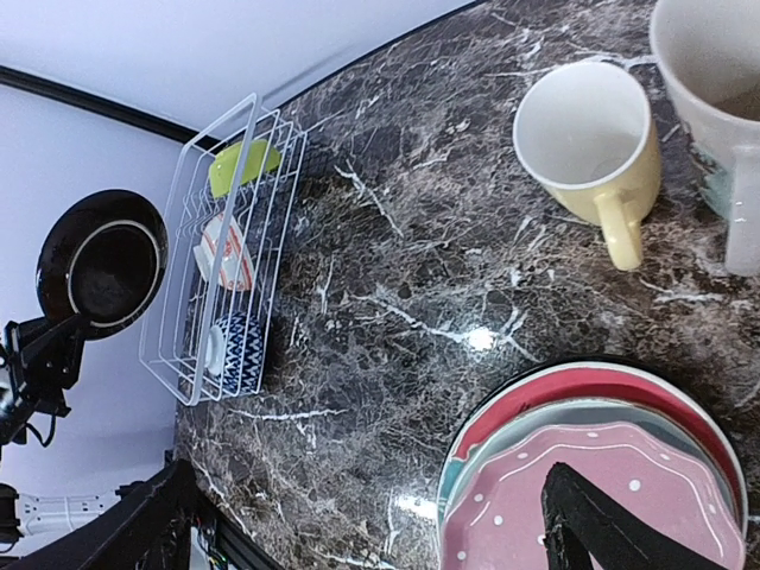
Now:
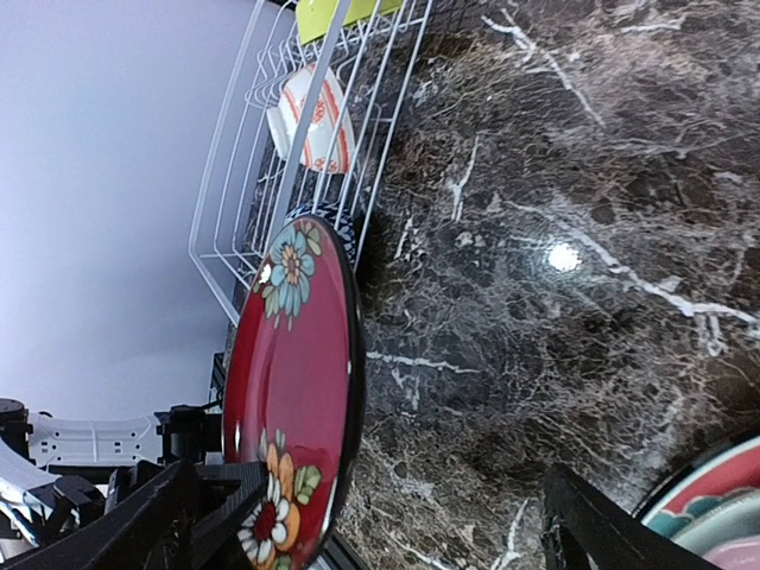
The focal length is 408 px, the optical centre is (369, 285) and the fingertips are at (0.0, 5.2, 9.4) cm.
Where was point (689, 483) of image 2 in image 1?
[463, 435]
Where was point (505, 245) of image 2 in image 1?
[352, 324]
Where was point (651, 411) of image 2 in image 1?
[449, 407]
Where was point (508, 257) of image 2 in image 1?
[355, 331]
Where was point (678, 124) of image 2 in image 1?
[444, 225]
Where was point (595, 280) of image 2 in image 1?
[404, 334]
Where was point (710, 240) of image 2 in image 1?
[465, 293]
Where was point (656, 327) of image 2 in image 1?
[441, 354]
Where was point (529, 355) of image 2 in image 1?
[374, 391]
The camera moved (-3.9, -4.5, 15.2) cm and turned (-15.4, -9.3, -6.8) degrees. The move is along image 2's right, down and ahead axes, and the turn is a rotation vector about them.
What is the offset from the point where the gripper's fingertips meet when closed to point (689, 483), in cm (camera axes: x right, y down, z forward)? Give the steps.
Match in image 1: (463, 435)
Lens distortion: too large to triangulate
Estimated depth ≈ 12.7 cm
Right of the camera ≈ 14.3 cm
Down from the camera ≈ 8.8 cm
From the fingertips = (right, down, depth) - fingertips = (14.3, 8.8, 12.7) - (0.0, 5.2, 9.4) = (14.3, 3.6, 3.3) cm
Would closing now pinch that exact spot? no
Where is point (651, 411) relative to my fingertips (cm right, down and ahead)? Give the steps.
Match in image 1: (449, 407)
Lens distortion: too large to triangulate
Estimated depth ≈ 17.7 cm
Right of the camera ≈ 15.3 cm
Down from the camera ≈ 6.8 cm
From the fingertips = (right, down, depth) - fingertips = (15.3, 6.8, 17.7) - (0.0, 5.2, 9.4) = (15.3, 1.6, 8.3) cm
Would closing now pinch that exact spot? no
